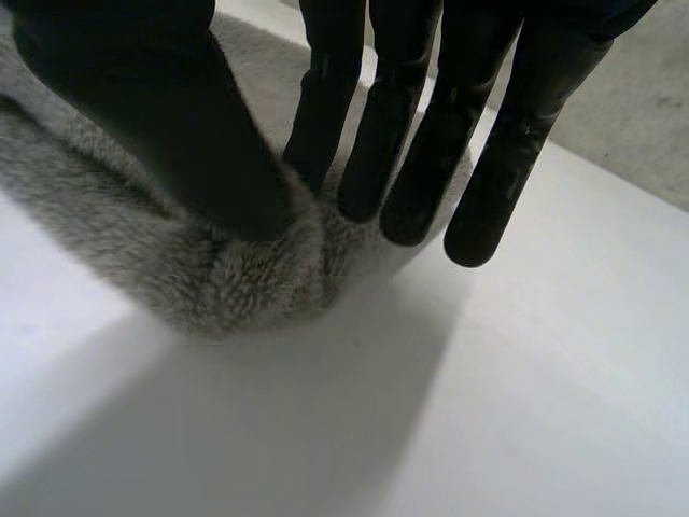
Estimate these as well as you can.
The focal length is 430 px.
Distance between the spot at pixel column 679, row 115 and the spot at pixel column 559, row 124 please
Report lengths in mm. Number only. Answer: 142
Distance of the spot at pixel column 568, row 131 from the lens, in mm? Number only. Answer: 616
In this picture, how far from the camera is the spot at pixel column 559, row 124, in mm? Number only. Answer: 615
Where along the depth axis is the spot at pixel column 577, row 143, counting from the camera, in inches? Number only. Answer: 24.3
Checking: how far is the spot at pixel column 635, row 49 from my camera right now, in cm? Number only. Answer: 54.6
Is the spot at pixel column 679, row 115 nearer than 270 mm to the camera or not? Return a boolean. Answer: false
